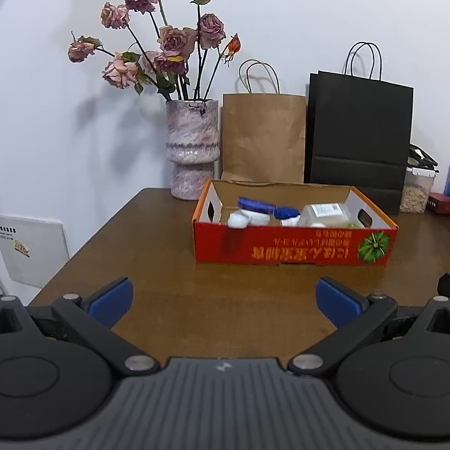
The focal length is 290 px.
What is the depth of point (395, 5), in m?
0.546
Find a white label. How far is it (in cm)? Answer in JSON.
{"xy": [323, 213], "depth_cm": 47.6}
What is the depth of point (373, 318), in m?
0.078
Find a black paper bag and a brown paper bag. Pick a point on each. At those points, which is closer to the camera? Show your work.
Black paper bag: pixel (360, 132), depth ≈ 59.6 cm
Brown paper bag: pixel (263, 136), depth ≈ 66.6 cm
Comparison: 59.6 < 66.6
Closer: black paper bag
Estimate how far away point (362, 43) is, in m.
0.606
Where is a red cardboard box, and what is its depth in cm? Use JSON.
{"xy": [294, 250], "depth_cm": 42.0}
